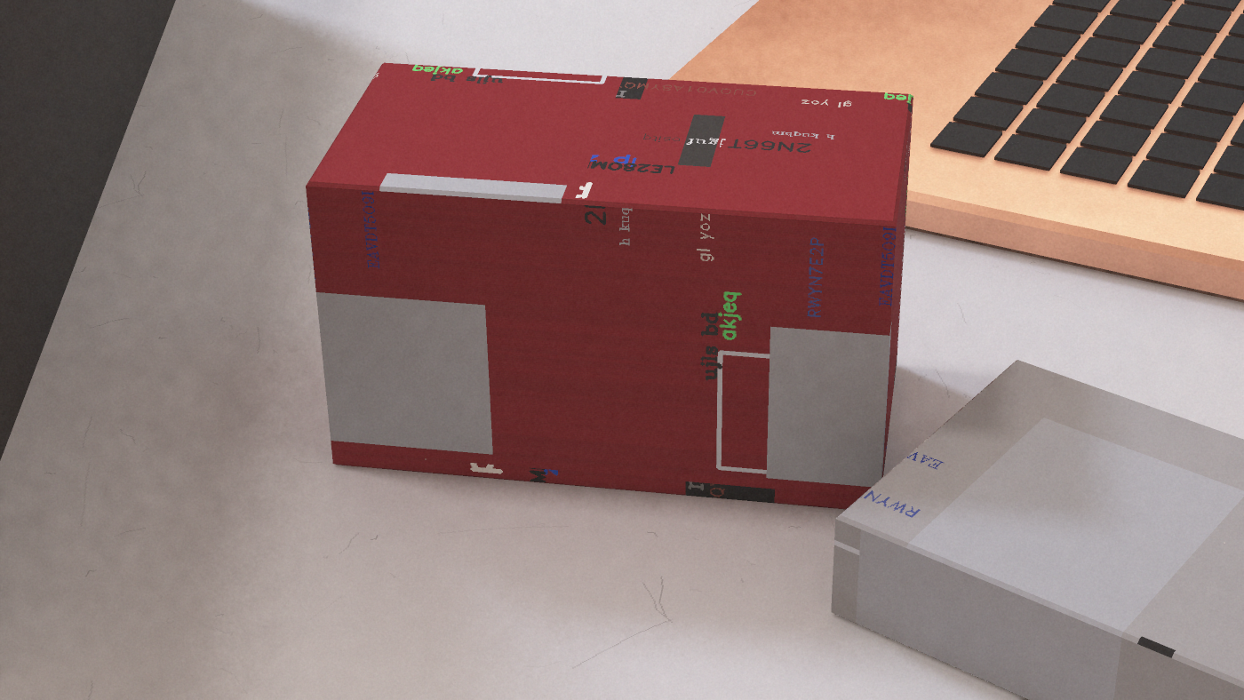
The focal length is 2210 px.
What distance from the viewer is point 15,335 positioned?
1.759 feet

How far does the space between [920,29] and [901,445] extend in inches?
8.57

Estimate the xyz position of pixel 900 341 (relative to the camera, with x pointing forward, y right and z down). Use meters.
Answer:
(0.561, 0.071, -0.002)

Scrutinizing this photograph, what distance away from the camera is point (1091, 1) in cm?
71.3

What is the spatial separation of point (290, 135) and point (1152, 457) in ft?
0.994

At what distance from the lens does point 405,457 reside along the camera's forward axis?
511mm

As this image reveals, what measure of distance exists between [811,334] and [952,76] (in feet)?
0.708

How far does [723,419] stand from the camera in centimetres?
49.1

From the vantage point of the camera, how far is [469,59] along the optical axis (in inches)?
28.03

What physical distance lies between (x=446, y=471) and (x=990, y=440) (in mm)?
126

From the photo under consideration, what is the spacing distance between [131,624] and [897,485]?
164 millimetres

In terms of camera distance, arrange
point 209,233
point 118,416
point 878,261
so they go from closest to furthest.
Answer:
1. point 878,261
2. point 118,416
3. point 209,233

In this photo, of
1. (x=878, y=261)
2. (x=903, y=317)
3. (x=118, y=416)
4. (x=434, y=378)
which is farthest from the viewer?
(x=903, y=317)

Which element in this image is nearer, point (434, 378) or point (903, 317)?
point (434, 378)

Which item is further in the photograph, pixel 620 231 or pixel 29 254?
pixel 29 254

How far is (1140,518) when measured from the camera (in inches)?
17.76

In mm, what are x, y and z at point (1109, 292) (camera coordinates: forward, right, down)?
(580, 128, -15)

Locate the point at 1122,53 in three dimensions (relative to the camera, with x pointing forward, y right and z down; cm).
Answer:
(67.8, 15.4, -9.1)

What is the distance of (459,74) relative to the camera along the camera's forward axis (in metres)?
0.524

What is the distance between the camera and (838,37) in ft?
2.274

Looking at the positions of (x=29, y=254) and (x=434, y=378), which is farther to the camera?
(x=29, y=254)

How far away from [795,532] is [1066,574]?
0.075m

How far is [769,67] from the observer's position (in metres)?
0.675
